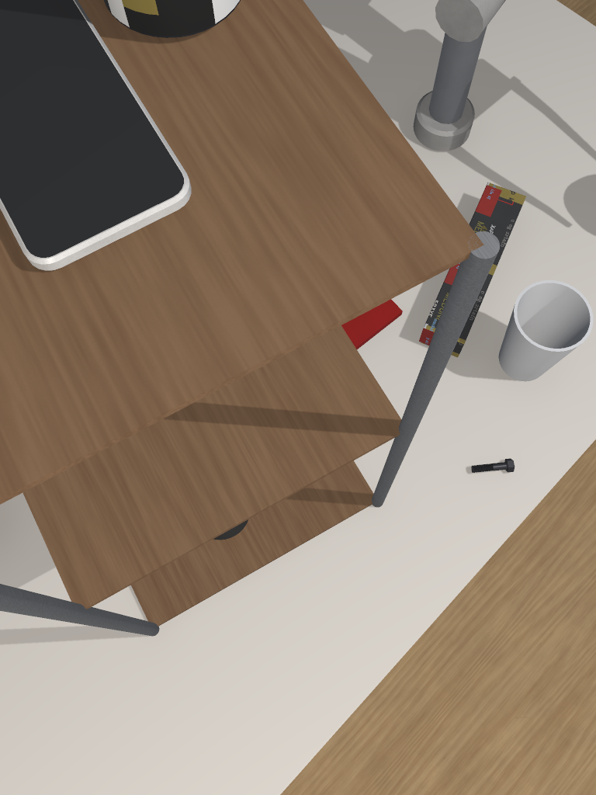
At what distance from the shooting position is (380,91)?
950mm

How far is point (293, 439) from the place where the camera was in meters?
0.536

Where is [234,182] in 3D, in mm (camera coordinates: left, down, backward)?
(26, -89, -312)

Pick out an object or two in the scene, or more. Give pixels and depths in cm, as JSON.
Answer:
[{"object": "bolt", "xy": [494, 466], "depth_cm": 77.8}]

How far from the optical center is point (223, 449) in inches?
21.03

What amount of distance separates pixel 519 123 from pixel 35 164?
769 millimetres

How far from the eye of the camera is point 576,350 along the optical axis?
830mm

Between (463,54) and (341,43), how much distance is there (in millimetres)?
242

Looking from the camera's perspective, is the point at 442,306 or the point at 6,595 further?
the point at 442,306

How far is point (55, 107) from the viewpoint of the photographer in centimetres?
31.6

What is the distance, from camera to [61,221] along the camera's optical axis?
0.297 metres

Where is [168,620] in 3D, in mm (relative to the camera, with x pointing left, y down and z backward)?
(127, 219, -742)

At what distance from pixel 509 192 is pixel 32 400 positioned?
0.703m

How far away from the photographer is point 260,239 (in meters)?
0.303

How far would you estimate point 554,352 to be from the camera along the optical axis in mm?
714

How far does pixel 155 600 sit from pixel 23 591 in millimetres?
364

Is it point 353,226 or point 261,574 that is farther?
point 261,574

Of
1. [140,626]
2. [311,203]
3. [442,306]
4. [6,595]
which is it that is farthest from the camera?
[442,306]
